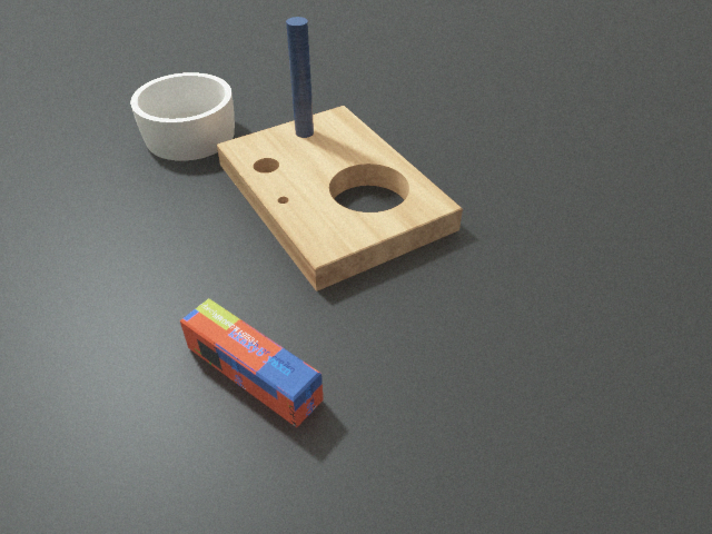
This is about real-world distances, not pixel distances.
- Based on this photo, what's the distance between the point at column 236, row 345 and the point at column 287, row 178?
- roughly 9.9 cm
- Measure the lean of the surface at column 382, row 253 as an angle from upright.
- roughly 0 deg
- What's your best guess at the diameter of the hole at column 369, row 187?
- roughly 3.6 cm
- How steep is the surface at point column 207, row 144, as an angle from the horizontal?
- roughly 83 deg
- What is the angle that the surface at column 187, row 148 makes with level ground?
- roughly 83 deg
